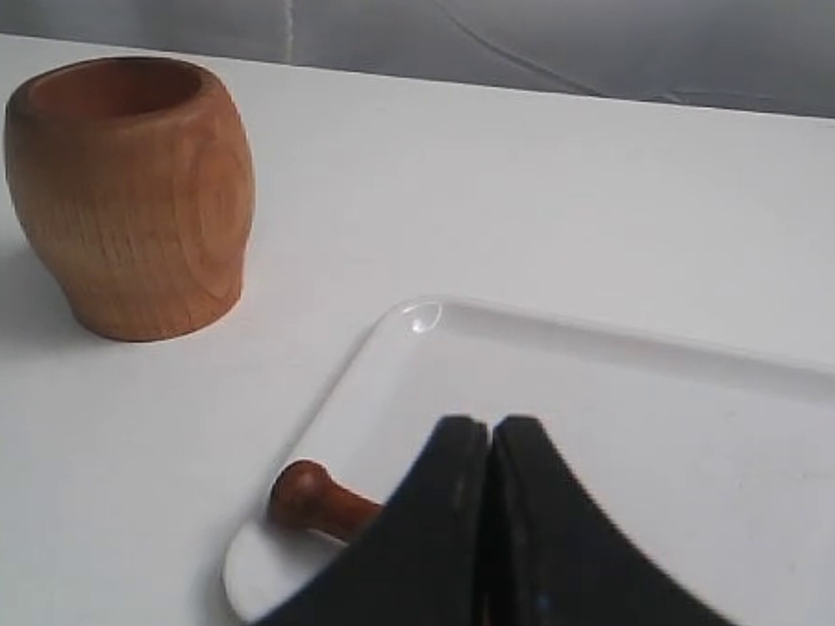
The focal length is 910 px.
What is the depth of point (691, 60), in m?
0.806
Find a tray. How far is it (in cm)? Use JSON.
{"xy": [682, 425], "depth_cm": 39.9}
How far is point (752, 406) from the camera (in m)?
0.411
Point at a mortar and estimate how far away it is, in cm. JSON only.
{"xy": [132, 195], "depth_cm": 38.8}
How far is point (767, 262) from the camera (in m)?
0.521
